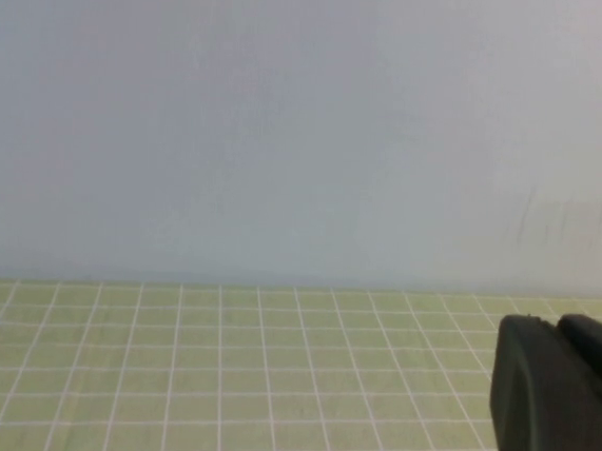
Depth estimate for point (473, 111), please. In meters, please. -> 0.741 meters
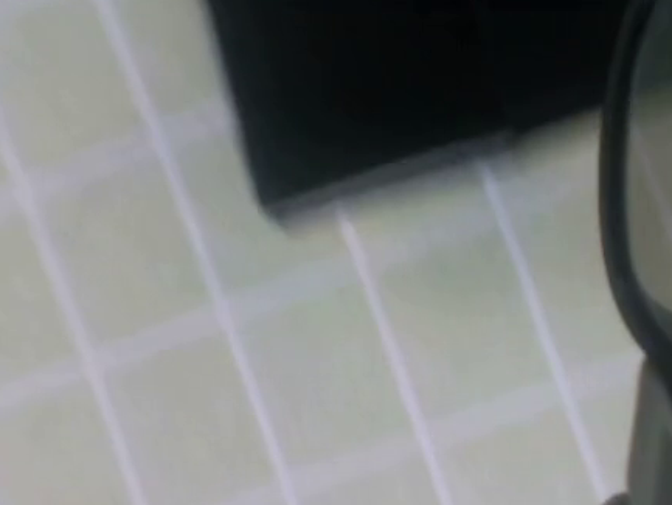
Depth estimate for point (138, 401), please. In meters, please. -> 0.268 meters
